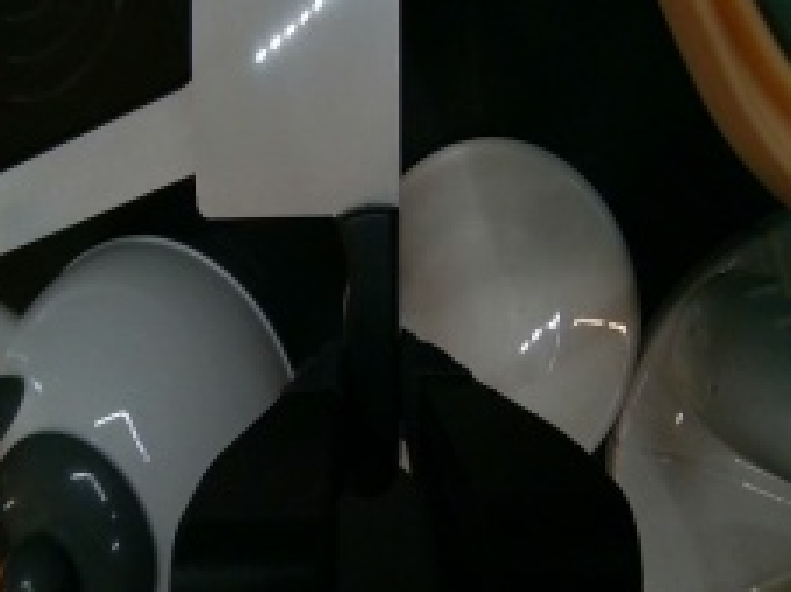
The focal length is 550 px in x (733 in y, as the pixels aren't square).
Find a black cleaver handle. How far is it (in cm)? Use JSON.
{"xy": [372, 348], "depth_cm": 12.3}
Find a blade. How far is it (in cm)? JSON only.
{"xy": [302, 47], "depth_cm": 11.6}
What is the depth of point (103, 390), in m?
0.17
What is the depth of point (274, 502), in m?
0.08
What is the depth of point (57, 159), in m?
0.19
